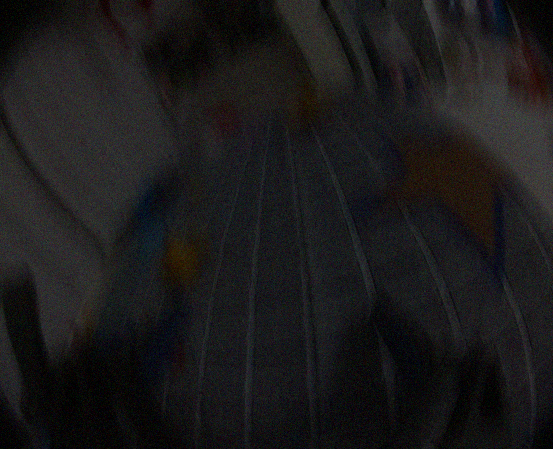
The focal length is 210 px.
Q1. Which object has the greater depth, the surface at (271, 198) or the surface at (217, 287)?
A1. surface at (271, 198)

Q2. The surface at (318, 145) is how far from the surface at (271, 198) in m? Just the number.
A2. 0.111

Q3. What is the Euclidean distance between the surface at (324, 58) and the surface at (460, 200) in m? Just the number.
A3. 1.464

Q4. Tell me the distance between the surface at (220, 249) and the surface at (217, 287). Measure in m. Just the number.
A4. 0.049

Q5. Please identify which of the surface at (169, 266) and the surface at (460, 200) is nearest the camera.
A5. surface at (460, 200)

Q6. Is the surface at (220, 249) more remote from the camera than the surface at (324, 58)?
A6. No.

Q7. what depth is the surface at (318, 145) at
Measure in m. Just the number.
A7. 0.270

